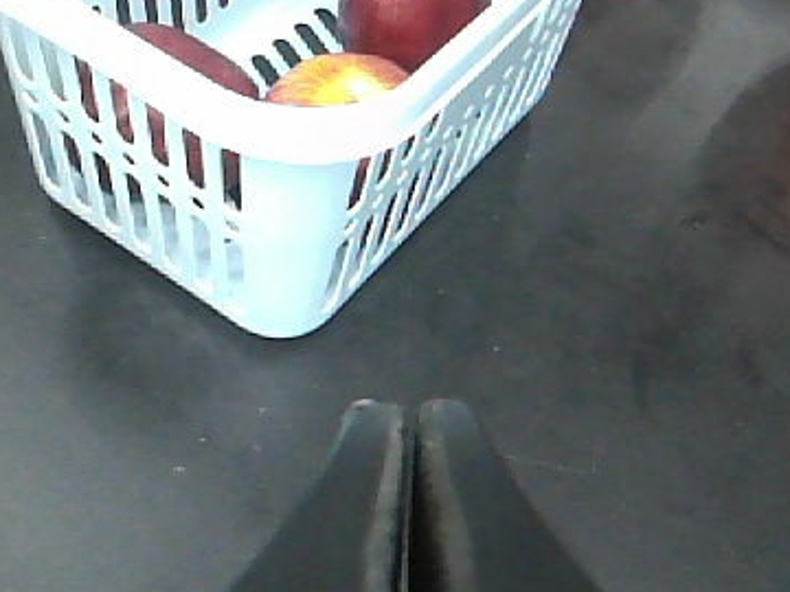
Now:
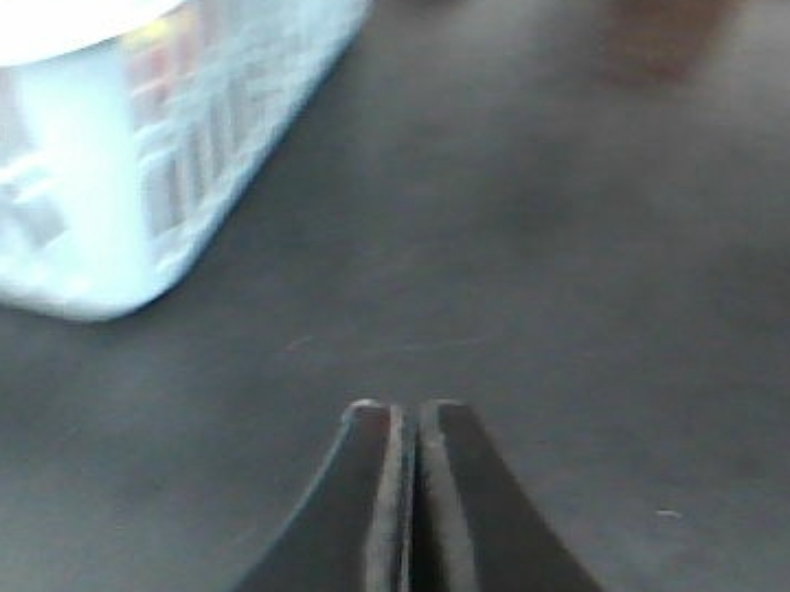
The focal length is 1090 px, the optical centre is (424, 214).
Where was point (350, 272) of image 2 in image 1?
[474, 363]
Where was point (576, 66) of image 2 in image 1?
[732, 210]
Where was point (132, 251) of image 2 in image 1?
[301, 308]
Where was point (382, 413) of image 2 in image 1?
on the gripper
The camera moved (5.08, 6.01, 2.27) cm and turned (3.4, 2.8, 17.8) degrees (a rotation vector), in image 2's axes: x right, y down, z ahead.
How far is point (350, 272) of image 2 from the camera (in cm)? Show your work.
Match in image 1: (474, 363)
Lens distortion: small
Corrected for the turn = (474, 363) rotated by (-3.4, -2.8, -17.8) degrees = (475, 414)
Disparity in y = 414 - 272 = 142 px
Pixels from centre = 414 - 214 = 200 px
Depth = (focal length × move down - pixels from centre × move ahead) / disparity = (1090 × 6.01 - 200 × 2.27) / 142 = (6550.9 - 454) / 142 = 6096.9 / 142 = 42.9 cm
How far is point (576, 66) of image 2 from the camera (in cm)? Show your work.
Match in image 1: (732, 210)
Lens distortion: small
Corrected for the turn = (732, 210) rotated by (-3.4, -2.8, -17.8) degrees = (670, 189)
Disparity in y = 189 - 66 = 123 px
Pixels from centre = 189 - 214 = -25 px
Depth = (focal length × move down - pixels from centre × move ahead) / disparity = (1090 × 6.01 - (-25) × 2.27) / 123 = (6550.9 - (-56.75)) / 123 = 6607.65 / 123 = 53.7 cm
